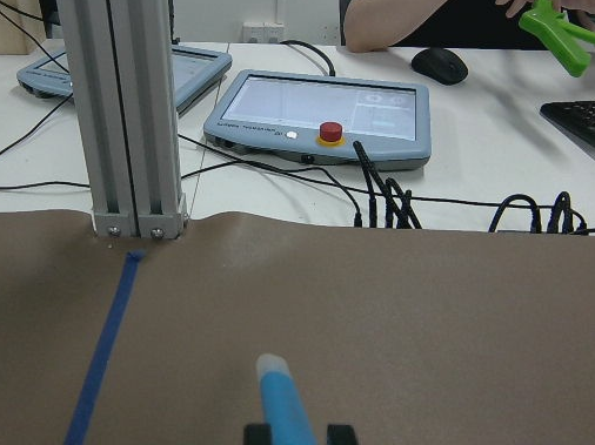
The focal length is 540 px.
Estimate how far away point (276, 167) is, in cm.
69.7
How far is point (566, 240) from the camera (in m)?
0.425
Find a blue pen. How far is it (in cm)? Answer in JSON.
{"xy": [287, 418], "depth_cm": 19.3}
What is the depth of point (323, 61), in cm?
100.8
